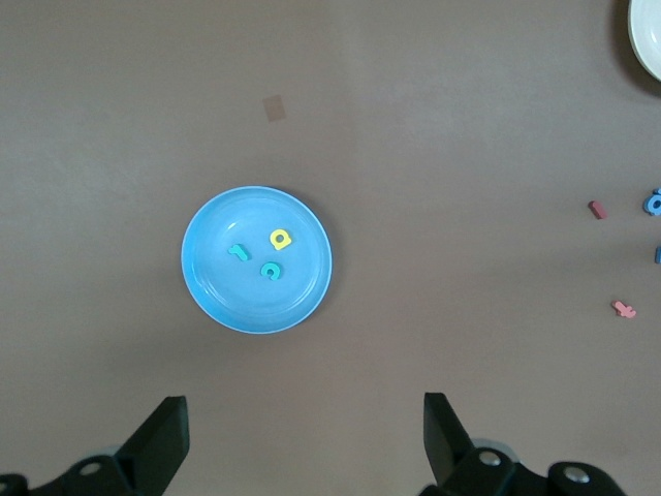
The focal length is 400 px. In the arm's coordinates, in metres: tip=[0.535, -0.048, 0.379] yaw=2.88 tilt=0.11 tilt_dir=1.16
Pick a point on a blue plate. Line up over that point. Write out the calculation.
Blue plate: pixel (258, 283)
Going straight down, the gripper lands at: (330, 246)
Gap right in the picture ≈ -0.100 m
Gap up in the picture ≈ -0.053 m
Picture right, in the arm's axes = (cos(yaw), sin(yaw)) = (cos(2.88), sin(2.88)) = (-0.966, 0.259)
Picture up, in the arm's axes = (-sin(yaw), cos(yaw)) = (-0.259, -0.966)
Move = gap right * picture right + gap up * picture up = -0.100 * (-0.966, 0.259) + (-0.053) * (-0.259, -0.966) = (0.110, 0.025) m
Target = tip + move = (0.535, -0.048) + (0.110, 0.025) = (0.645, -0.023) m
Length of the move = sqrt(0.110^2 + 0.025^2) = 0.113 m
Lined up to begin with (within 0.02 m)? 0.113 >= 0.02, so no
